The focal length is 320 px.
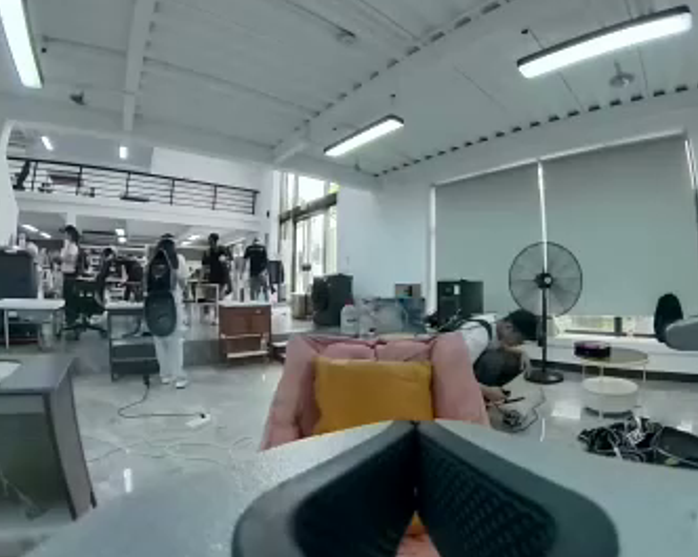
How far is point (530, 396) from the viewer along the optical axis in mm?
2495

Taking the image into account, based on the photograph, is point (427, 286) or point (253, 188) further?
point (253, 188)

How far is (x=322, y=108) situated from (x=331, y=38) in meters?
1.121

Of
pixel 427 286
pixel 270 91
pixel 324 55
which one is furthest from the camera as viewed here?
pixel 427 286

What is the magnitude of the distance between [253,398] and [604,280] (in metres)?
3.886

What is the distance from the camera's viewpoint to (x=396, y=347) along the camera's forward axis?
1.128 metres

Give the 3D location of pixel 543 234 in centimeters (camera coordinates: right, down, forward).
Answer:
(237.3, -54.1, 340.8)

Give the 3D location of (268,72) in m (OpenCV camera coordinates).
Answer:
(-0.794, -1.852, 2.594)

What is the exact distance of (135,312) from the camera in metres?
3.360

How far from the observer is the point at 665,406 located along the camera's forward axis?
168.7cm

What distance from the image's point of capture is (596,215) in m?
2.901

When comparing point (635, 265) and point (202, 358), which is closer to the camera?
point (635, 265)

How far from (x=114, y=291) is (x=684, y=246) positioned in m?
7.215

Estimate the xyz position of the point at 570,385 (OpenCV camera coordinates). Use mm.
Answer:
(2158, 1110, 2596)

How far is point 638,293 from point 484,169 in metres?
2.499

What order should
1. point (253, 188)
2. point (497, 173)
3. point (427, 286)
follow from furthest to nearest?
point (253, 188), point (427, 286), point (497, 173)

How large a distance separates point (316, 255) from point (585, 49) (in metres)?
5.581

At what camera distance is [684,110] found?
1.886 meters

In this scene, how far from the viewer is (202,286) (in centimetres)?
504.9

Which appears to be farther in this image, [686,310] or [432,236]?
[432,236]

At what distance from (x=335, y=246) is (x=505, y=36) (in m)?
4.640

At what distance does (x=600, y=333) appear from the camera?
2920 mm

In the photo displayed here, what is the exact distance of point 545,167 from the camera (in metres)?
3.358
